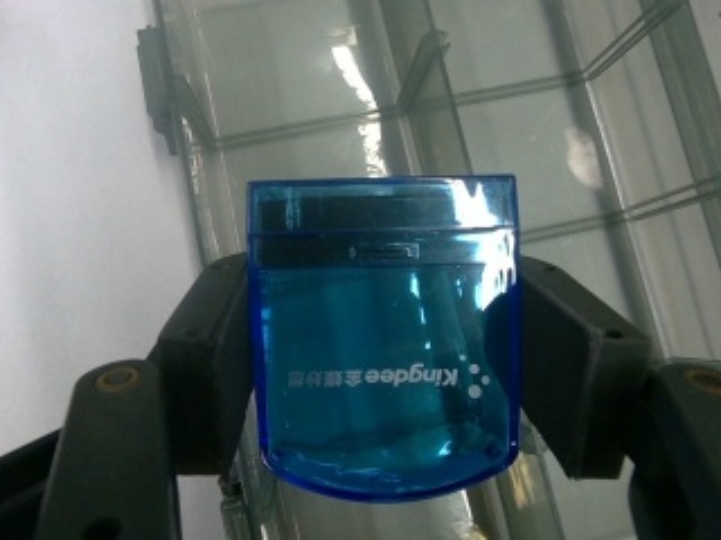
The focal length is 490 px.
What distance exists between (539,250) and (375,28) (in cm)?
8.9

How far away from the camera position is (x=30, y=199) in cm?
14.4

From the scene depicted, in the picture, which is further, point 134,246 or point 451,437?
point 134,246

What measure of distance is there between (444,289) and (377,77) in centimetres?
10.1

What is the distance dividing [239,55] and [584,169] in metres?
0.12

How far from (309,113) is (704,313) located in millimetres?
139

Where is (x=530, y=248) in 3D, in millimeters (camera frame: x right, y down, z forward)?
(53, -7, 157)

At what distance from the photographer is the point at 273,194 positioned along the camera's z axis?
80 mm

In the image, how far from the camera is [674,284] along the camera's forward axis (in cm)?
16.0

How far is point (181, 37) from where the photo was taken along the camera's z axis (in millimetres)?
154

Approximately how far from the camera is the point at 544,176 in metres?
0.16

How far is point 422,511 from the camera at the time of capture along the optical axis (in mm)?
145

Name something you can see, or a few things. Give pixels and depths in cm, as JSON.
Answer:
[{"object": "small blue translucent case", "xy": [381, 338], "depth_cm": 8.0}]

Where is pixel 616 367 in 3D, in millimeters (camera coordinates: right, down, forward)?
(35, 14, 70)

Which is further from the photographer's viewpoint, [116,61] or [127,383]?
[116,61]

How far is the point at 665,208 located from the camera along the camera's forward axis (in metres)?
0.16

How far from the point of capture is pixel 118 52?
0.496 ft
